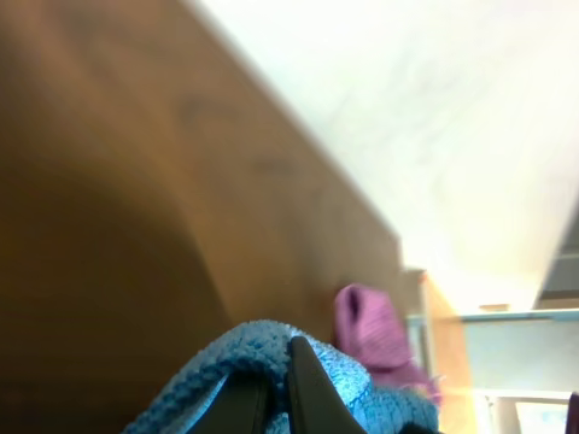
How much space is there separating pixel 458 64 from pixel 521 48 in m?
0.060

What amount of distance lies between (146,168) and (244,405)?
208 millimetres

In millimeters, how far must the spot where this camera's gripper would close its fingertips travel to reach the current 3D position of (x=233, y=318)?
217

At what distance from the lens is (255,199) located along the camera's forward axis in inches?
14.28

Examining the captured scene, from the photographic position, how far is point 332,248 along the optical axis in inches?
21.14

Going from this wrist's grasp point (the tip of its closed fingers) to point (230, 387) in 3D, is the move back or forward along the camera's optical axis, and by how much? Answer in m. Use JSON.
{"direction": "back", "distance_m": 0.028}

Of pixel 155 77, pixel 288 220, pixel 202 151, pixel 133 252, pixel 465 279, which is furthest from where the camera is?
pixel 465 279

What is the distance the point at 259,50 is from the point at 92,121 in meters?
0.219

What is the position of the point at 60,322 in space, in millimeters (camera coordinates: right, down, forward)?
(-107, 49, 178)

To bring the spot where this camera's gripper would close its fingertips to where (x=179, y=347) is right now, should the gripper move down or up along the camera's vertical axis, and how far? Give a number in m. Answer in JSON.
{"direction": "down", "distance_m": 0.049}

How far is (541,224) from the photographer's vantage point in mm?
908

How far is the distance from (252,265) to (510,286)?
149.7 centimetres

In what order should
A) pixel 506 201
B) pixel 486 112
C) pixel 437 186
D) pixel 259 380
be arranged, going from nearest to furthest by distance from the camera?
pixel 259 380
pixel 486 112
pixel 437 186
pixel 506 201

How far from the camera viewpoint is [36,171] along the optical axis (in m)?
0.178

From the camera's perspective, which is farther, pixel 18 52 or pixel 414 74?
pixel 414 74

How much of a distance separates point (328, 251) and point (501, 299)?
1607mm

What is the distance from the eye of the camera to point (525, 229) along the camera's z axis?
931mm

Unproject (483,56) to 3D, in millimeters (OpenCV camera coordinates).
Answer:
(201, -168, 413)

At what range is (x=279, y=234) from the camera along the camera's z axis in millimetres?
397

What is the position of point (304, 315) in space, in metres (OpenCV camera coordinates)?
(0.016, 0.106, 0.425)

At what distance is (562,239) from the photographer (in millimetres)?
1007

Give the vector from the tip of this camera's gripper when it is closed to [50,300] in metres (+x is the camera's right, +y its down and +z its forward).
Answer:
(-0.106, 0.005, 0.080)

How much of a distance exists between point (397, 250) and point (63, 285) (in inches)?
34.66

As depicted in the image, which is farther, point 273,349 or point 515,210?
point 515,210

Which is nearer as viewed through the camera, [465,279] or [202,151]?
[202,151]

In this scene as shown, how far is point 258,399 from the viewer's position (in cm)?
6.4

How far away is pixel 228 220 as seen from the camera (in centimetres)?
31.8
